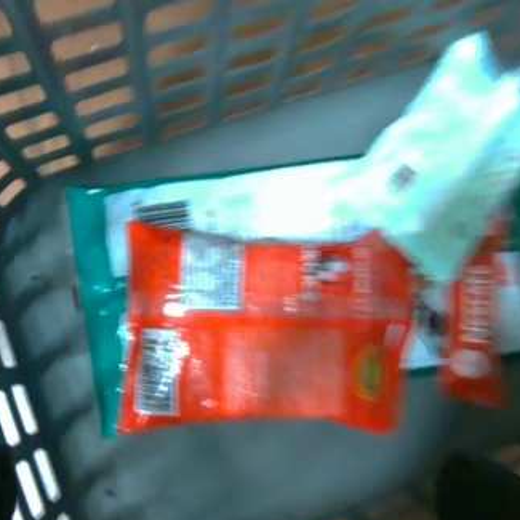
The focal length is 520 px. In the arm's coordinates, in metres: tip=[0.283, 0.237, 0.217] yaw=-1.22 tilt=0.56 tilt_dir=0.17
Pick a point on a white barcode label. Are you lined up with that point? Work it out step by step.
White barcode label: pixel (160, 341)
Spot straight below the gripper: (183, 388)
Gap right in the picture ≈ -0.011 m
Gap up in the picture ≈ 0.022 m
Picture right, in the arm's axes = (cos(yaw), sin(yaw)) = (cos(-1.22), sin(-1.22)) = (0.344, -0.939)
Picture up, in the arm's axes = (-sin(yaw), cos(yaw)) = (0.939, 0.344)
Move = gap right × picture right + gap up × picture up = -0.011 × (0.344, -0.939) + 0.022 × (0.939, 0.344) = (0.017, 0.018) m
New position = tip + move = (0.283, 0.237) + (0.017, 0.018) = (0.300, 0.255) m
Length of the move = √(0.017² + 0.018²) = 0.025 m
Lined up (within 0.02 m)? 0.025 ≥ 0.02, so no
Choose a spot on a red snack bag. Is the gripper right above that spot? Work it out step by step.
Red snack bag: pixel (271, 320)
Spot straight below the gripper: (183, 388)
Gap right in the picture ≈ 0.044 m
Gap up in the picture ≈ 0.034 m
Picture right, in the arm's axes = (cos(yaw), sin(yaw)) = (cos(-1.22), sin(-1.22)) = (0.344, -0.939)
Picture up, in the arm's axes = (-sin(yaw), cos(yaw)) = (0.939, 0.344)
Move = gap right × picture right + gap up × picture up = 0.044 × (0.344, -0.939) + 0.034 × (0.939, 0.344) = (0.047, -0.030) m
New position = tip + move = (0.283, 0.237) + (0.047, -0.030) = (0.330, 0.207) m
Length of the move = √(0.047² + (-0.030)²) = 0.056 m
Lined up (within 0.02 m)? 0.056 ≥ 0.02, so no
